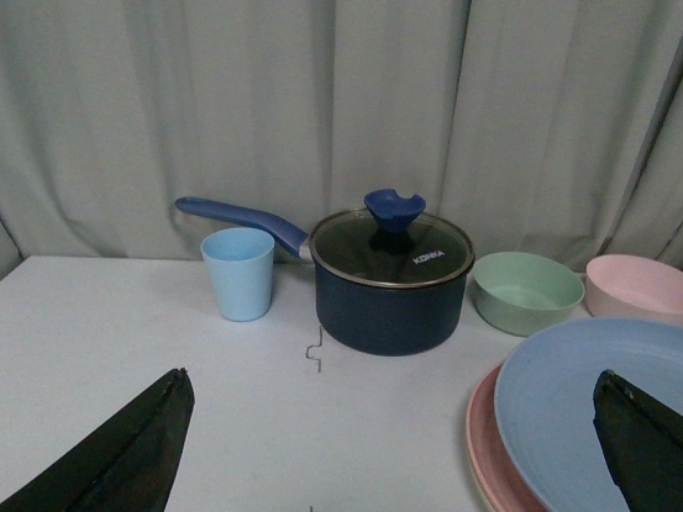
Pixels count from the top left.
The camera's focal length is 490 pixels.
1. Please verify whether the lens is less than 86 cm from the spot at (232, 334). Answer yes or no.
yes
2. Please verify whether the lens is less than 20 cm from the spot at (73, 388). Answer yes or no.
no
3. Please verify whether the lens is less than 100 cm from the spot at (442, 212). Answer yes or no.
yes
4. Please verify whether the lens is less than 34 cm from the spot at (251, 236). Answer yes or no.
no
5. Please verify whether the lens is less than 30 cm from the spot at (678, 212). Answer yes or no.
no
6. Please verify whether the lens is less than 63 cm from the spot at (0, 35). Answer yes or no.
yes
